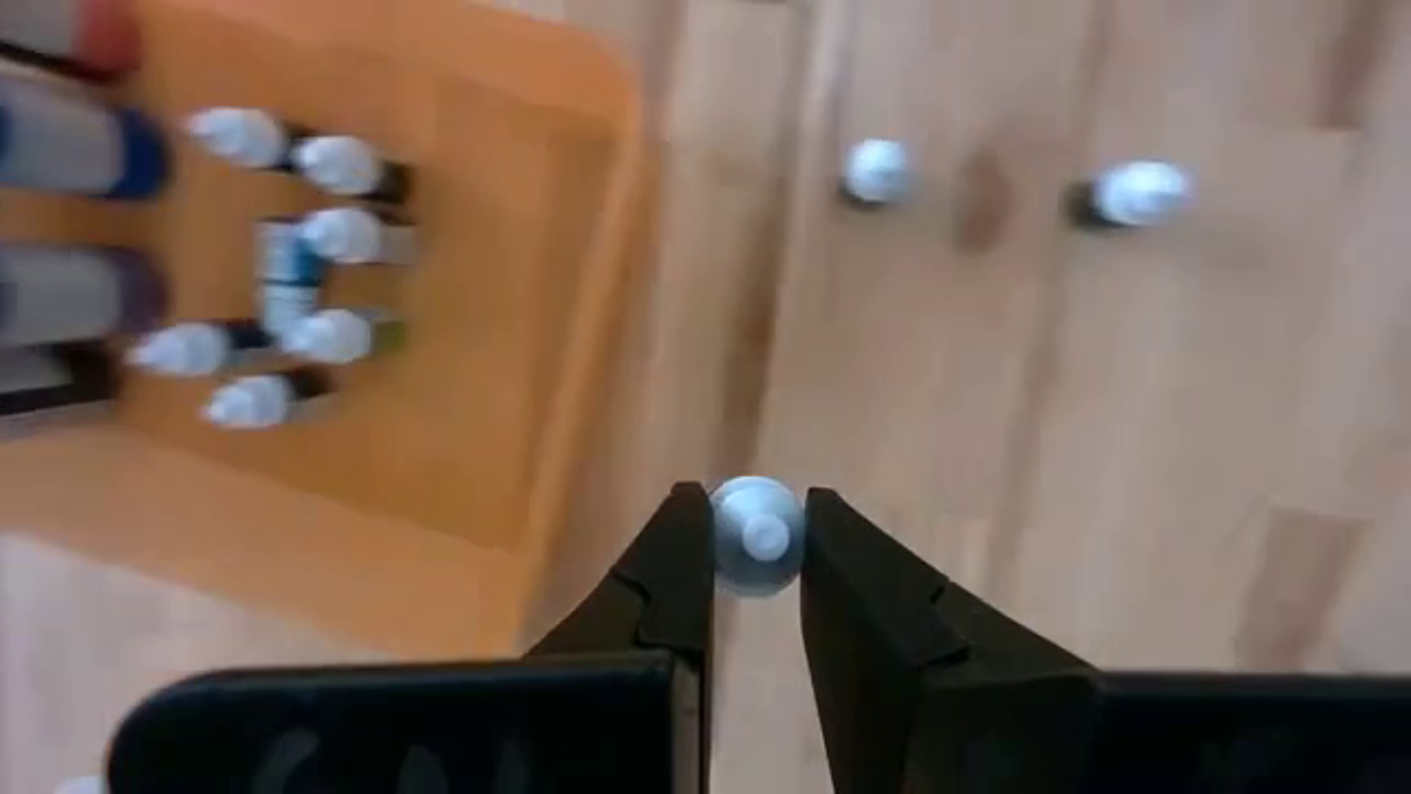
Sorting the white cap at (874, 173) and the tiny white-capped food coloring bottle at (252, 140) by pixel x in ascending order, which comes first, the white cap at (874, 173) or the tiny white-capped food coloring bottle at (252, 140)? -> The tiny white-capped food coloring bottle
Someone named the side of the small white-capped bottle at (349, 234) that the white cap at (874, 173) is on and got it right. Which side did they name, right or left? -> Right
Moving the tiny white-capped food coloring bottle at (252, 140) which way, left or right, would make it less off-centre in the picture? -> Right
